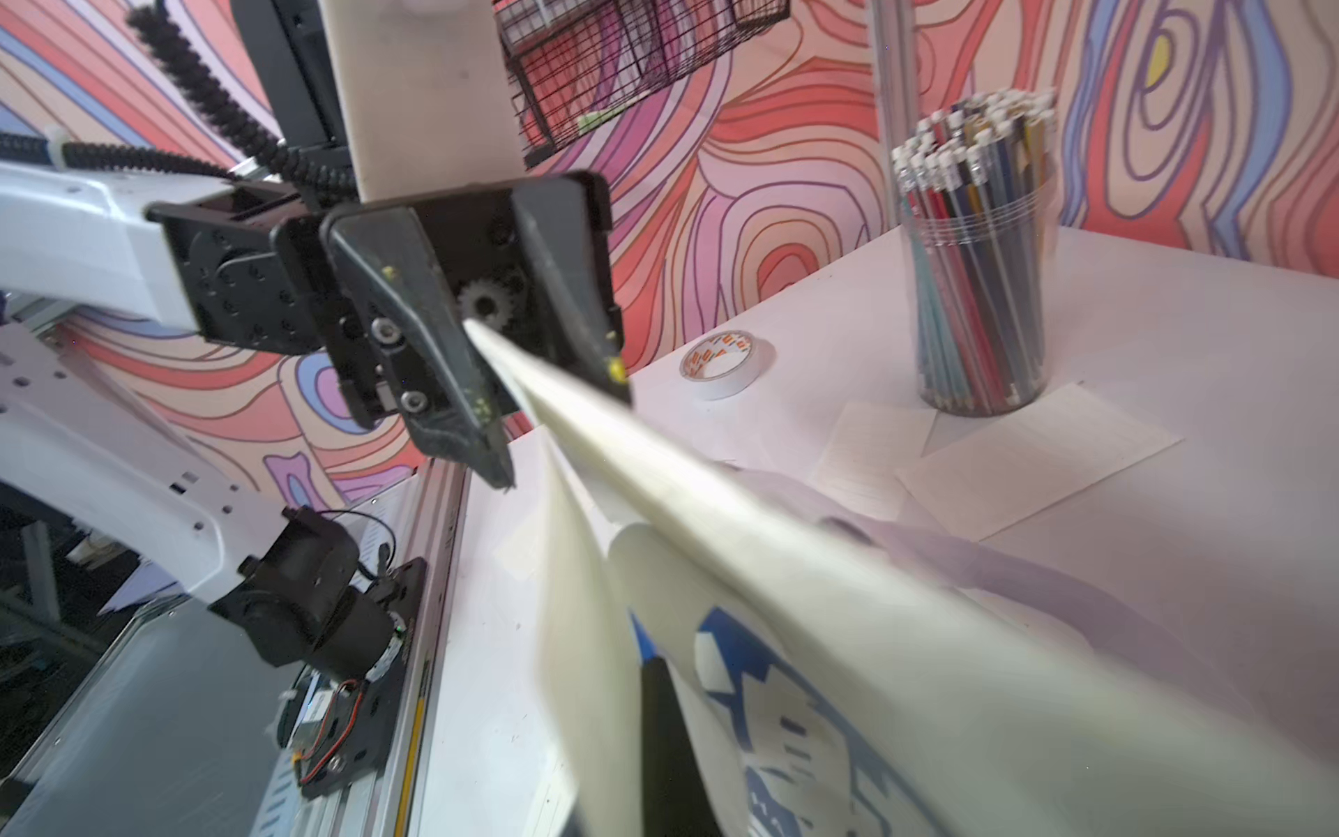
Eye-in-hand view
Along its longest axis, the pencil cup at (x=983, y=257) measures 6.3 inches.
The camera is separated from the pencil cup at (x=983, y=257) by 11.5 inches.
